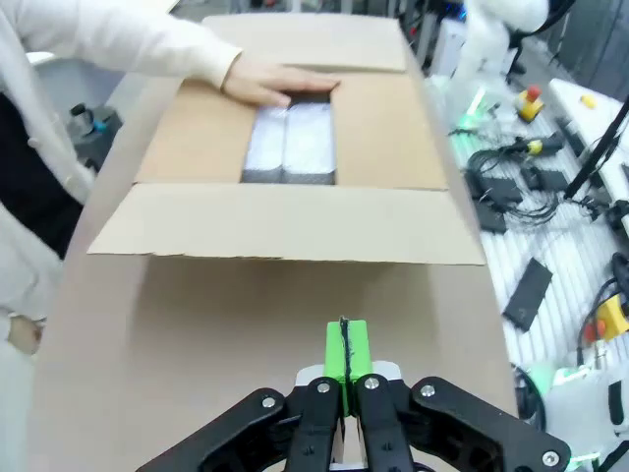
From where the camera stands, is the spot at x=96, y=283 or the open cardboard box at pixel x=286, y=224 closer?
The open cardboard box at pixel x=286, y=224 is closer to the camera.
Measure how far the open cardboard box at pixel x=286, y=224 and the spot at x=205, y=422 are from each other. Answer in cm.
Just about 22.5 cm.
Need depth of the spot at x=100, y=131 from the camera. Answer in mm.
Its depth is about 1306 mm.
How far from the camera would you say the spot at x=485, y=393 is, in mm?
I'd estimate 349 mm.
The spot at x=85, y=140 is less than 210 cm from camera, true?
Yes
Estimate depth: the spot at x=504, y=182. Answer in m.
That's 0.716 m.
